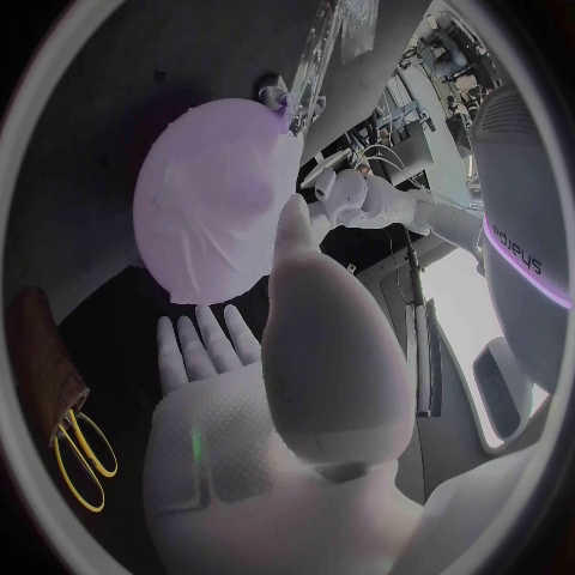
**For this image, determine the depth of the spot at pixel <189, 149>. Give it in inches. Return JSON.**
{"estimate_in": 3.4}

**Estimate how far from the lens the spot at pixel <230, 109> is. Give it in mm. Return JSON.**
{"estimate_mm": 89}

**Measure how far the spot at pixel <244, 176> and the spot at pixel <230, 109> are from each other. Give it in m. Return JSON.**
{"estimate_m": 0.049}

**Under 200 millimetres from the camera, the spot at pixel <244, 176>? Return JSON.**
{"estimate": true}

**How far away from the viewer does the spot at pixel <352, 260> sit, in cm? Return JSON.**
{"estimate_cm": 221.7}

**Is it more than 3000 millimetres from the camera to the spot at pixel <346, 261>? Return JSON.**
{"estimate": false}

